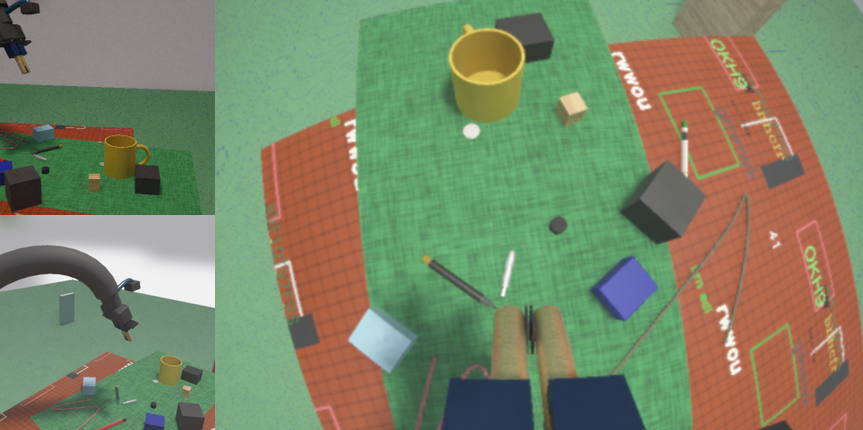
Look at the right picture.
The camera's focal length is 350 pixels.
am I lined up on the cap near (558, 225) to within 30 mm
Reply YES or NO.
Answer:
NO
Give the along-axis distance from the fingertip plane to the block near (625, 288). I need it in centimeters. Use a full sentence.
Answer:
For the fingertips to be even with the block near (625, 288), the arm must advance 18.6 cm.
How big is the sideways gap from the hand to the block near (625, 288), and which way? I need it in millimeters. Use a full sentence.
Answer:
I need to move sideways to line up with the block near (625, 288), and the move is 116 mm right.
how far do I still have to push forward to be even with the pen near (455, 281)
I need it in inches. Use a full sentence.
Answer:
Along where the gripper points, the separation between its tips and the pen near (455, 281) is 8.2 in.
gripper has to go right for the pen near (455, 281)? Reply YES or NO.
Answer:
NO
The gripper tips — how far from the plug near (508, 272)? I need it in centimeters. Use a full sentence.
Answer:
The gap from the gripper tips to the plug near (508, 272) is around 23.2 cm.
